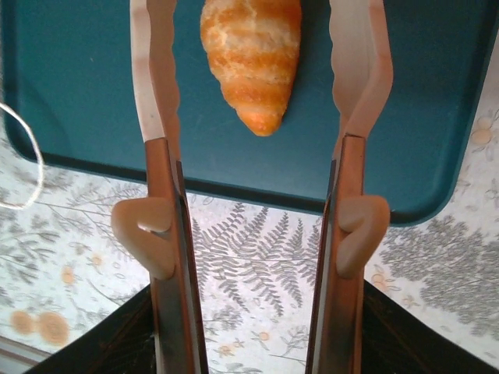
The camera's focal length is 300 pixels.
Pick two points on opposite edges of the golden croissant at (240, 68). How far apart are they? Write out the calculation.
Physical size ≈ 5.8 cm
Opposite edges: (210, 68), (296, 68)
Size in pixels = 296 - 210 = 86 px
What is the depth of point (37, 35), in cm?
26.6
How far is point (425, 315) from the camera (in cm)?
23.7
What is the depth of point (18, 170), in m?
0.299
